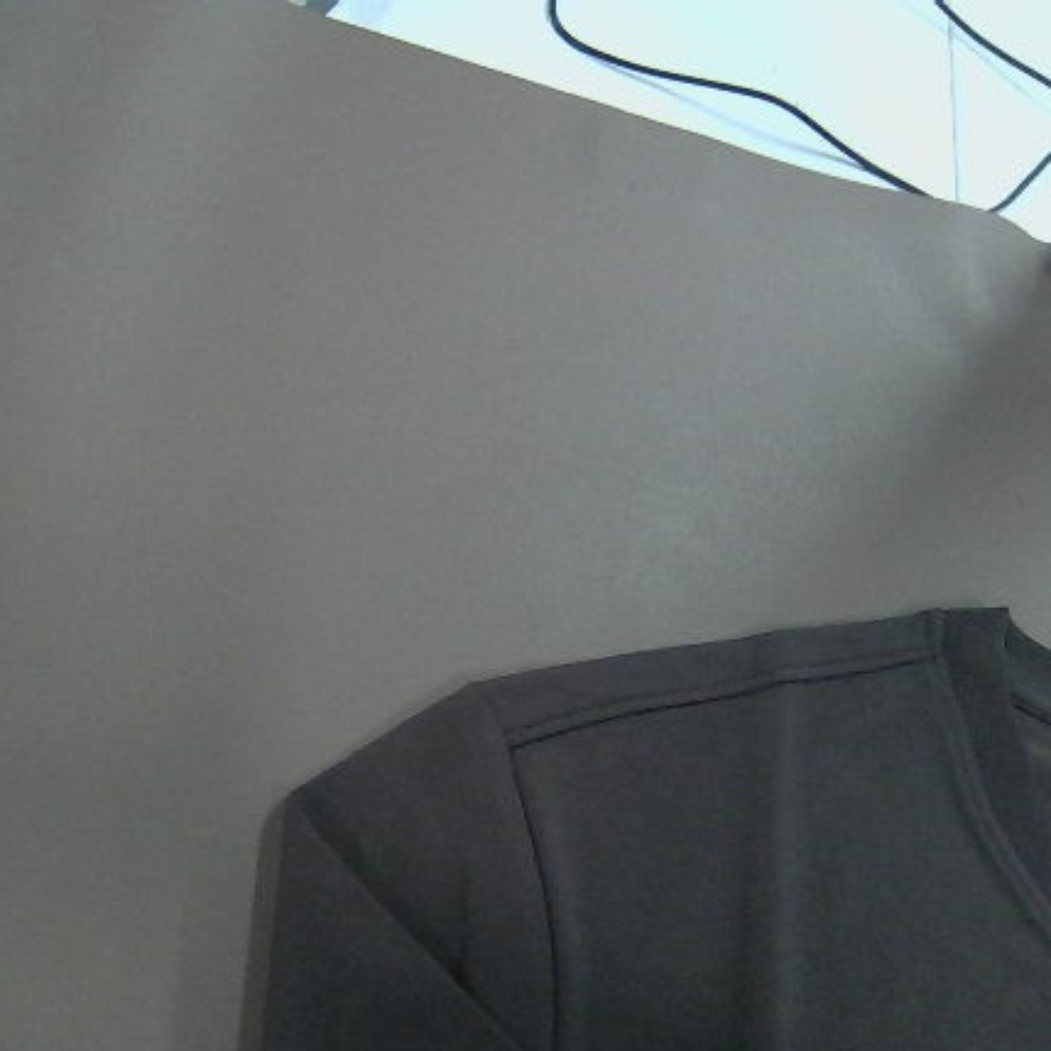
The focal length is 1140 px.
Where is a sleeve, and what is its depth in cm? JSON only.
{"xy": [410, 929], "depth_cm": 25.6}
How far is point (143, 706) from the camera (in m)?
0.27
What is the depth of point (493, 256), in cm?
34.5
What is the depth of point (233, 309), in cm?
31.9
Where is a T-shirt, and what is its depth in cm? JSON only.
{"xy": [775, 900], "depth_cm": 27.6}
